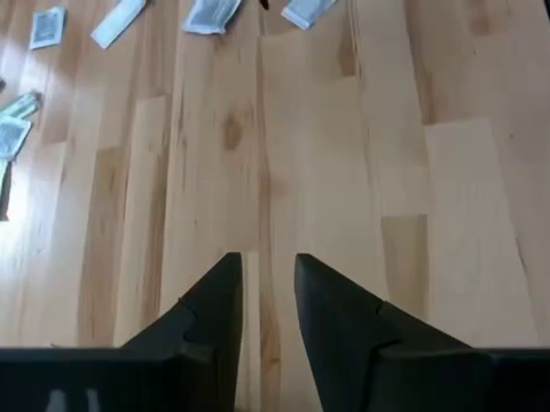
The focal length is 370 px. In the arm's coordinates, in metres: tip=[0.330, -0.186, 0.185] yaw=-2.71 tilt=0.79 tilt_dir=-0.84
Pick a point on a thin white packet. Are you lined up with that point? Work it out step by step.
Thin white packet: pixel (114, 29)
Going straight down, the gripper lands at: (323, 327)
Error right in the picture ~ -0.211 m
Error up in the picture ~ 0.343 m
Picture right, in the arm's axes = (cos(yaw), sin(yaw)) = (cos(-2.71), sin(-2.71)) = (-0.908, -0.418)
Picture up, in the arm's axes = (-sin(yaw), cos(yaw)) = (0.418, -0.908)
Move = error right * picture right + error up * picture up = -0.211 * (-0.908, -0.418) + 0.343 * (0.418, -0.908) = (0.335, -0.223) m
New position = tip + move = (0.330, -0.186) + (0.335, -0.223) = (0.665, -0.409) m
Length of the move = sqrt(0.335**2 + (-0.223)**2) = 0.402 m
Lined up (within 0.02 m)? 0.402 >= 0.02, so no
